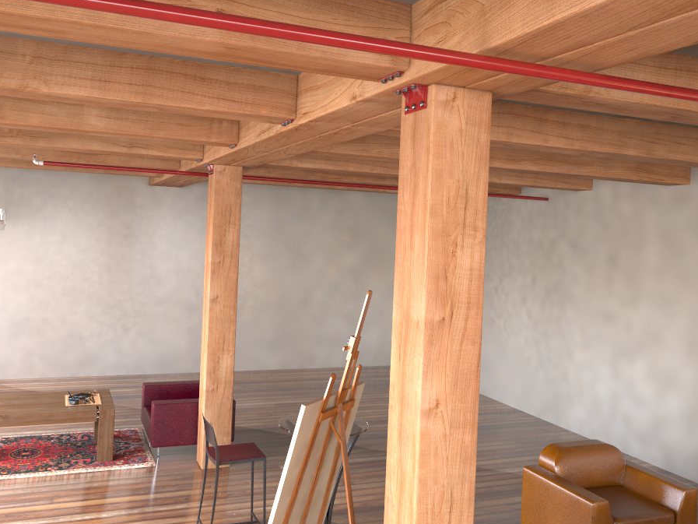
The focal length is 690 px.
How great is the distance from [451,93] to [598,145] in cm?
259

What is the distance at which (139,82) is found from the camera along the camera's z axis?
378 centimetres

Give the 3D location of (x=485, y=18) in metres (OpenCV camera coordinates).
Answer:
(0.46, -0.82, 2.29)

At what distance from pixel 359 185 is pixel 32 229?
17.8 ft

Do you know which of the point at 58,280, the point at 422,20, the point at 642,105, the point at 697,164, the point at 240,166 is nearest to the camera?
the point at 422,20

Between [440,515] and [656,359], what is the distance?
18.8 ft

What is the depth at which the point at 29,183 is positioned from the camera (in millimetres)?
10471

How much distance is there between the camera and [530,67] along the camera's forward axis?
2.34m

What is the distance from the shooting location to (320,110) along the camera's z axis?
3.75 meters

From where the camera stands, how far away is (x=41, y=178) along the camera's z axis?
1053cm

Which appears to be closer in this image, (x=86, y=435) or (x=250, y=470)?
(x=250, y=470)

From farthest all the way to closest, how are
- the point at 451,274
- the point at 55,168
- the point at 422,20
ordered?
the point at 55,168
the point at 451,274
the point at 422,20

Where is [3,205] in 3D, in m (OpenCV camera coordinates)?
(-5.23, -0.85, 10.35)

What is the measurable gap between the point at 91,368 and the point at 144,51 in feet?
27.4

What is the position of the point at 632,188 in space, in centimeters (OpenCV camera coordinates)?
(335, -88, 817)

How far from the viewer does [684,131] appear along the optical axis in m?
5.37

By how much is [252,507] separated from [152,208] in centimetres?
669

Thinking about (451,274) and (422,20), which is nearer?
(422,20)

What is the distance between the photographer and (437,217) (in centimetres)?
288

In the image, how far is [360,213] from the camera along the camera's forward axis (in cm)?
1264

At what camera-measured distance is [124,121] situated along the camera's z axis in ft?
16.9

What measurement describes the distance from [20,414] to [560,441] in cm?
615

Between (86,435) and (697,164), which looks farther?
(86,435)
